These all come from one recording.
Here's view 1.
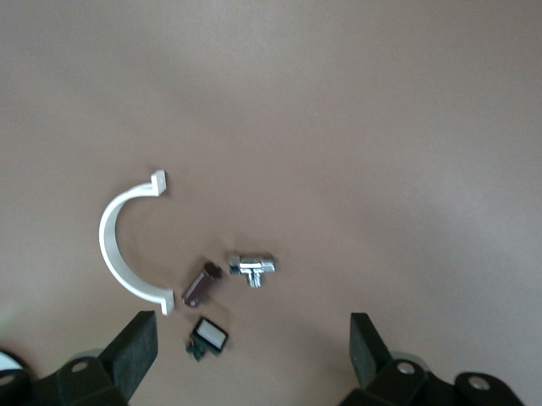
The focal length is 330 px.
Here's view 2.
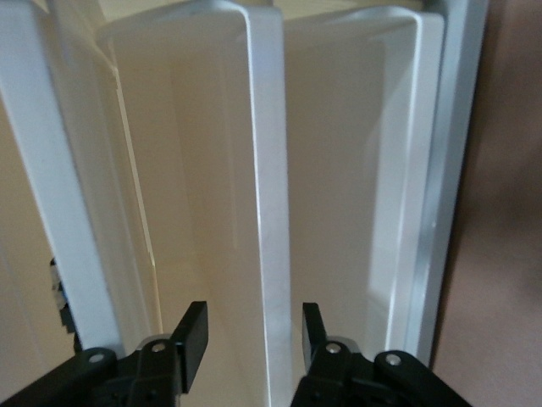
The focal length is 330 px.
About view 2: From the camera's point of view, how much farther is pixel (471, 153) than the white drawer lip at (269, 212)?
24 mm
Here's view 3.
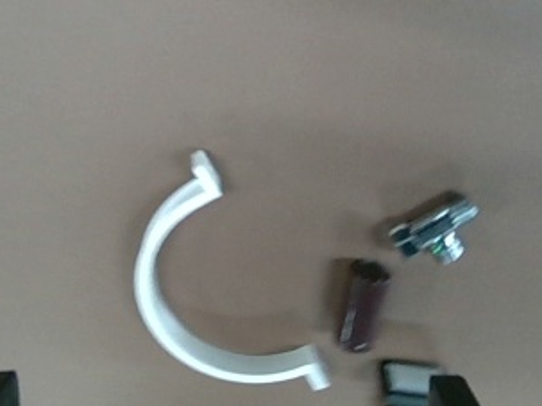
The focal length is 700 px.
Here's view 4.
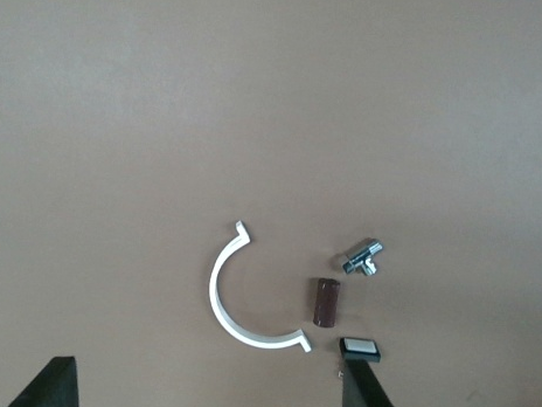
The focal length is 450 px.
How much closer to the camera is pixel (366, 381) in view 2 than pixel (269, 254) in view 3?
391 mm
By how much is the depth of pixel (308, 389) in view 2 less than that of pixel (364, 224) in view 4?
527 mm
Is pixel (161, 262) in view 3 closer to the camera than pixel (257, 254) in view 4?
yes
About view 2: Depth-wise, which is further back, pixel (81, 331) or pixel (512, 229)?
pixel (512, 229)
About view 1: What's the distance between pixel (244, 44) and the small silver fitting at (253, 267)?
265 mm
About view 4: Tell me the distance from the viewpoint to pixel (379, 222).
617 mm
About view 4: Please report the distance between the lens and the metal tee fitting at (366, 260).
605 mm
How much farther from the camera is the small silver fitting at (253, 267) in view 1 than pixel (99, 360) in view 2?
311 mm
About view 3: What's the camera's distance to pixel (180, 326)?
517 mm
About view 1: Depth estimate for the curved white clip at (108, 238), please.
442 mm
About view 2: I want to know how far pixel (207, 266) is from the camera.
377 mm
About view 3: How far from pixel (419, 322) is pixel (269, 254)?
127 mm
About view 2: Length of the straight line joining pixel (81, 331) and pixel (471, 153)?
170 mm
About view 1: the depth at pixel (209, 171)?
411 mm
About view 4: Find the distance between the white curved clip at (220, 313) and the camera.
607 mm
